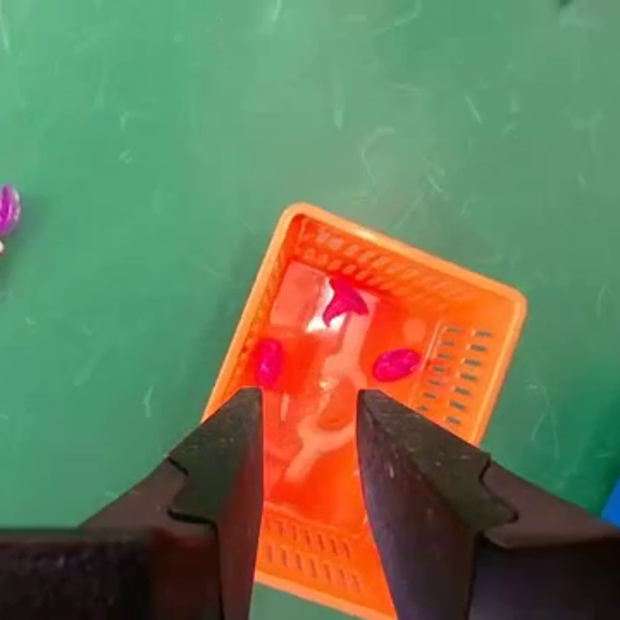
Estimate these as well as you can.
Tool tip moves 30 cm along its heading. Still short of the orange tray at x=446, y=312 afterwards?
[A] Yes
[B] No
[B]
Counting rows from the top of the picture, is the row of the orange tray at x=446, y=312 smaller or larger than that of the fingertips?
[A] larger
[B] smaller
[B]
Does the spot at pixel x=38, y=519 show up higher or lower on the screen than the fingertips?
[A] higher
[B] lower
[B]
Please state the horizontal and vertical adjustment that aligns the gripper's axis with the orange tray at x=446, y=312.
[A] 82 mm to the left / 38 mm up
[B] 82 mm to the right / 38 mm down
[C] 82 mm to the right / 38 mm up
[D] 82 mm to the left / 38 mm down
[B]
